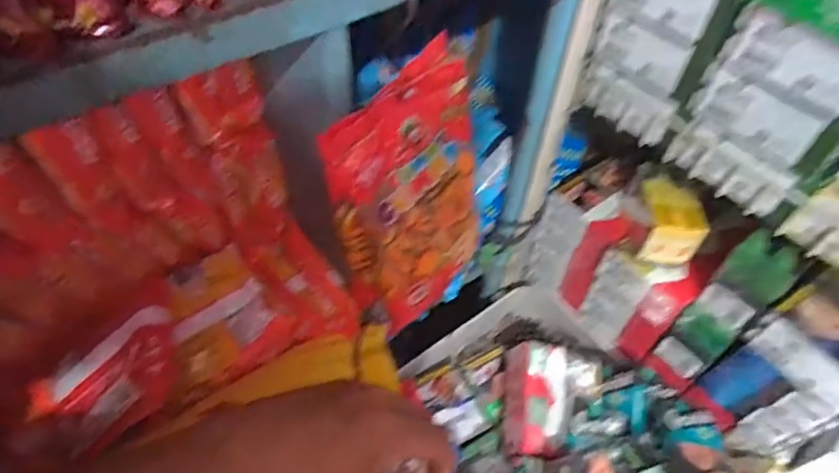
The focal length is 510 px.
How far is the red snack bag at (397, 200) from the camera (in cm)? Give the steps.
Endpoints: (443, 33), (392, 331)
True size ≈ 24.4 cm
Apparent size = √((443 - 392)² + (331 - 33)²) = 302 px
Depth = focal length × true size / apparent size = 510 × 24.4 / 302 = 41.2 cm
